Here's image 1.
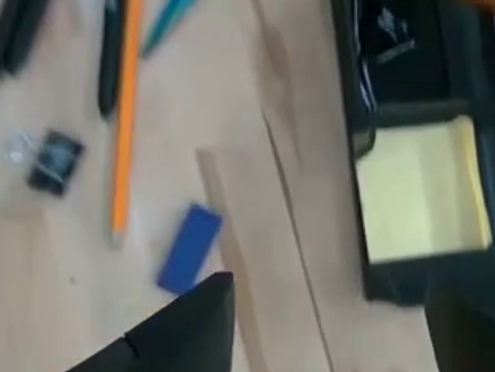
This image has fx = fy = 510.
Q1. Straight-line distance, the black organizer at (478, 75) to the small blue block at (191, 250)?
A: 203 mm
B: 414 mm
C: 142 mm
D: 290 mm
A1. A

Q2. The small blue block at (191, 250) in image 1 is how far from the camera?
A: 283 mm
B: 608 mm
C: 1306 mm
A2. A

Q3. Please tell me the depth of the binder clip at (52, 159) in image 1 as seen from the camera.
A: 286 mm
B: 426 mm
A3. A

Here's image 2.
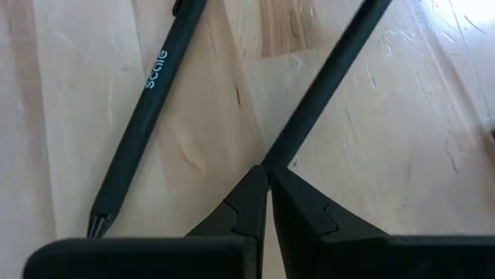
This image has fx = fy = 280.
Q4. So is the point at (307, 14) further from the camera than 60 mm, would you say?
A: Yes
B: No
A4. A

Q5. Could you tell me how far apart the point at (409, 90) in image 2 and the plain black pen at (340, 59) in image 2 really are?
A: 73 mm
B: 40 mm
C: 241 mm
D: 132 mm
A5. B

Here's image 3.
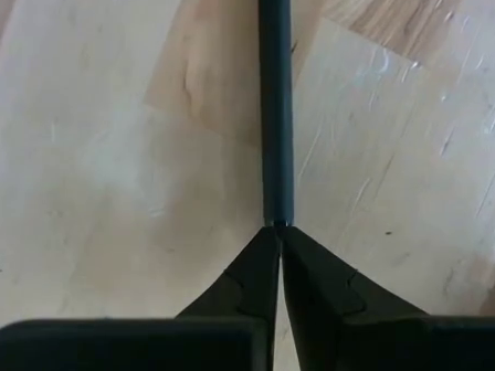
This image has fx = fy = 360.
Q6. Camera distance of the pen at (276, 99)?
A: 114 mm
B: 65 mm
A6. A

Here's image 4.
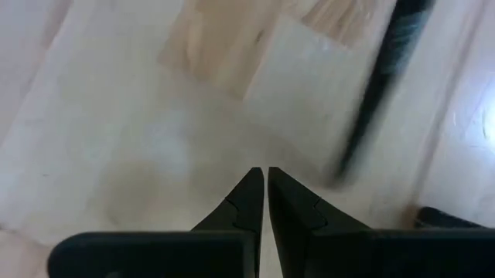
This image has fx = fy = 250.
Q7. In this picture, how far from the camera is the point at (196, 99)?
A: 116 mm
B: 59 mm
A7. A

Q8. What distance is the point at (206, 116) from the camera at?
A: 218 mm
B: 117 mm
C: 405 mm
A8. B

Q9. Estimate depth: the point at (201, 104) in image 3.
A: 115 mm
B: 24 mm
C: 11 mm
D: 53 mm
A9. A

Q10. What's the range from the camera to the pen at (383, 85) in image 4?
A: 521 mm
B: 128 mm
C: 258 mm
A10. B

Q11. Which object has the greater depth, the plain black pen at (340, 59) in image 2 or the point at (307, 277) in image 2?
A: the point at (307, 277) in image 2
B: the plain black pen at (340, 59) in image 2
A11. B

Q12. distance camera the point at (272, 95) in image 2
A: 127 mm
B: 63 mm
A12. A

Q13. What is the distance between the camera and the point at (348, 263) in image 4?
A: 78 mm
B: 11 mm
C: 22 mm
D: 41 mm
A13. D

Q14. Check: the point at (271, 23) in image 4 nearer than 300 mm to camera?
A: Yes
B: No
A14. A

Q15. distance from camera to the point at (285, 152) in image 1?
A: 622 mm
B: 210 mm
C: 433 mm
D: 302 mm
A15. D

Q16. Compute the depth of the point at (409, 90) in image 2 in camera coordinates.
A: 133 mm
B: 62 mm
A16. A

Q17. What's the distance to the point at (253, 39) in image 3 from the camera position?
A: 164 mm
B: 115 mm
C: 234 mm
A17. B

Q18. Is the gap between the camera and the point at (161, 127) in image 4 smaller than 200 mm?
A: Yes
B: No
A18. A

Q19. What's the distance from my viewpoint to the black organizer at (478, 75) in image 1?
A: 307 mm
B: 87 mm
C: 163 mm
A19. A

